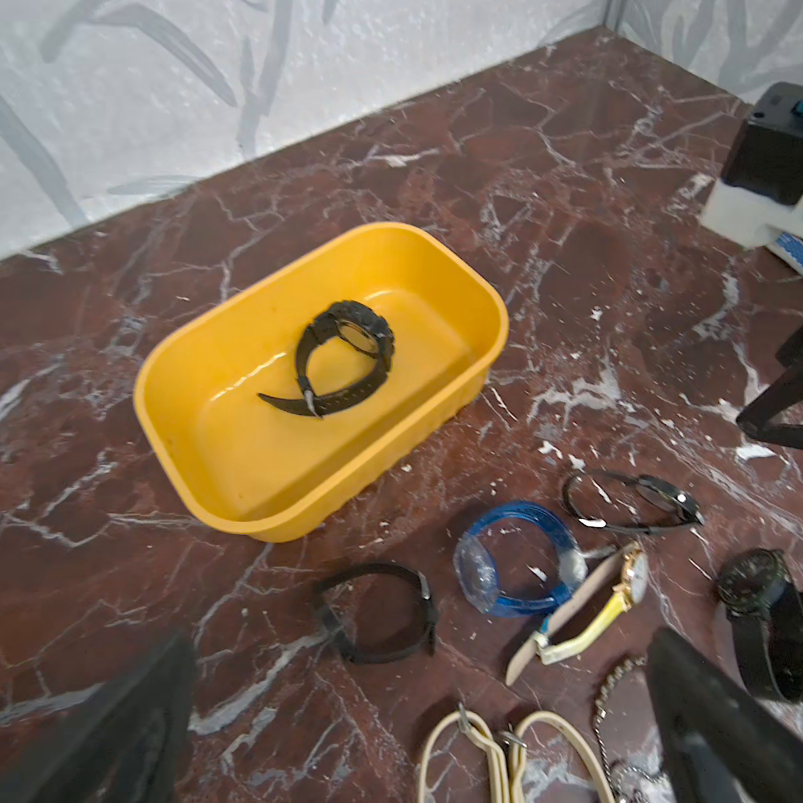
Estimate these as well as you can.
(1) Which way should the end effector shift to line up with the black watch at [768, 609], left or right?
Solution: right
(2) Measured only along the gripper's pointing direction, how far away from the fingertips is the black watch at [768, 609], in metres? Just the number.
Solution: 0.120
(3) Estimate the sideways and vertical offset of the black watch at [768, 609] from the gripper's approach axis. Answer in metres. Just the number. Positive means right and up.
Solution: 0.201, -0.132
